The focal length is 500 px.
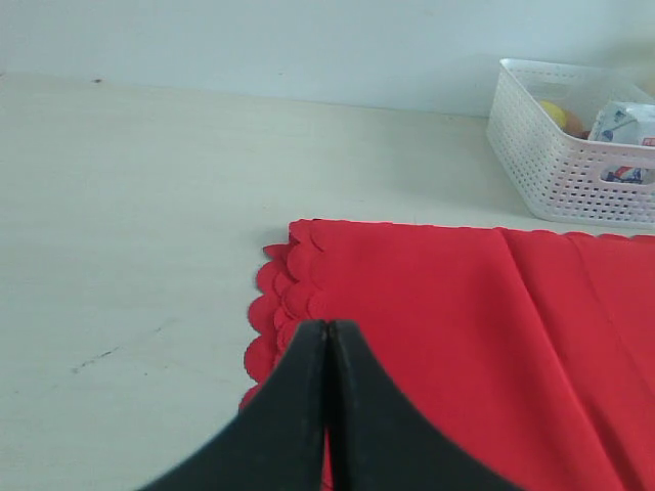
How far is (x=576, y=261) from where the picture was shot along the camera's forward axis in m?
0.41

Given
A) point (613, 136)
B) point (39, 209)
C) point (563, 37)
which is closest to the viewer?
point (39, 209)

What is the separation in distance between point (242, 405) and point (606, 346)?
24.2 centimetres

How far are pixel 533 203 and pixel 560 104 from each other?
0.21 m

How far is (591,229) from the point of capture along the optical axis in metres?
0.49

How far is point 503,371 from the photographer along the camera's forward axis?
316 mm

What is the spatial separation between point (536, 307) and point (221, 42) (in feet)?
1.56

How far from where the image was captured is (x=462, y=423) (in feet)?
0.94

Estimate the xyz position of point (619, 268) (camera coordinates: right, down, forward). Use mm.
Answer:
(239, 37, 413)

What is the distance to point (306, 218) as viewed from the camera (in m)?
0.45

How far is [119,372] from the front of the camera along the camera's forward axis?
30.0 centimetres

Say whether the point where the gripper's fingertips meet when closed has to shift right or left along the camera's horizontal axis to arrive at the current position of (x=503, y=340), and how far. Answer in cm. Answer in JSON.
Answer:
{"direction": "right", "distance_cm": 11.6}

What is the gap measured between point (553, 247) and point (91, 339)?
352 mm

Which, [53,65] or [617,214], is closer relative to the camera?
[617,214]

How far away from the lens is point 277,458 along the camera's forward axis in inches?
2.53

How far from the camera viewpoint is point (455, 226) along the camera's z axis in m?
0.47

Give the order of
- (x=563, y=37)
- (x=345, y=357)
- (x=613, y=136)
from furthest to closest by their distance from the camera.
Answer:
(x=563, y=37) > (x=613, y=136) > (x=345, y=357)

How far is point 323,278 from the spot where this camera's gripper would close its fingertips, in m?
0.25

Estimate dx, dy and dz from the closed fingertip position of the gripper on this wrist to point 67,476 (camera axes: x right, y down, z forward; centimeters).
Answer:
(-12.8, 9.2, 12.9)

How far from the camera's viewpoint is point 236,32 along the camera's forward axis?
0.61 metres

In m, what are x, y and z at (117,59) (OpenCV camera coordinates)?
(-0.259, -0.203, 0.632)

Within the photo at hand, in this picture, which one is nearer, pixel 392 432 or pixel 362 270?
pixel 392 432

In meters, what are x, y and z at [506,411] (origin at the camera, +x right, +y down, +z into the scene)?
(0.105, 0.110, 0.295)

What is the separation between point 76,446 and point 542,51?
2.104 ft

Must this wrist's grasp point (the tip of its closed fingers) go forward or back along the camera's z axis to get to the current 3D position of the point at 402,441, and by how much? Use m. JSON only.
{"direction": "back", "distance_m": 0.050}

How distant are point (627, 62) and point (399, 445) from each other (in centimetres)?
72.9

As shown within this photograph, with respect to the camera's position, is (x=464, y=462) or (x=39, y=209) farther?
(x=39, y=209)
